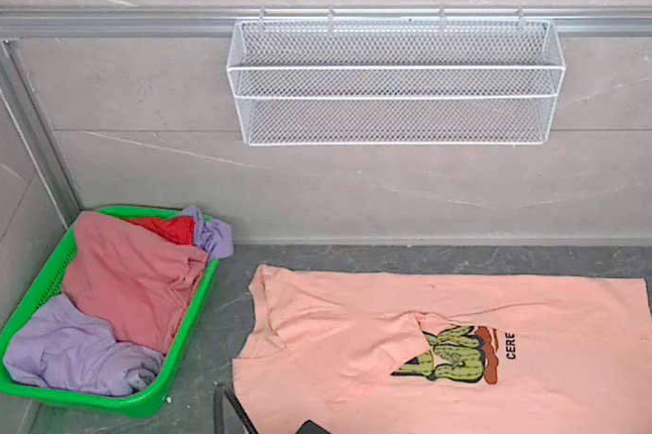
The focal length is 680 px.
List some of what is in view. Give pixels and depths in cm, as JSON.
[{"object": "red t-shirt", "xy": [181, 229], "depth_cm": 107.7}]
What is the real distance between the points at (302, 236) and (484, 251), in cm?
33.9
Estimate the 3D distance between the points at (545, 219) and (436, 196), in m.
0.21
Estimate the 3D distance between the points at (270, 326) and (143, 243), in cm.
23.2
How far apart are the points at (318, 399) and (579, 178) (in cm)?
57.7
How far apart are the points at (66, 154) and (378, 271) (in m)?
0.55
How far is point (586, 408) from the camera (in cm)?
102.0
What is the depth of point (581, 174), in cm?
114.6
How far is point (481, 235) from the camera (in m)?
1.26
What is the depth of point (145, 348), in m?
1.04
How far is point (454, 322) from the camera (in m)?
1.10
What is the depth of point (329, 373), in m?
1.05
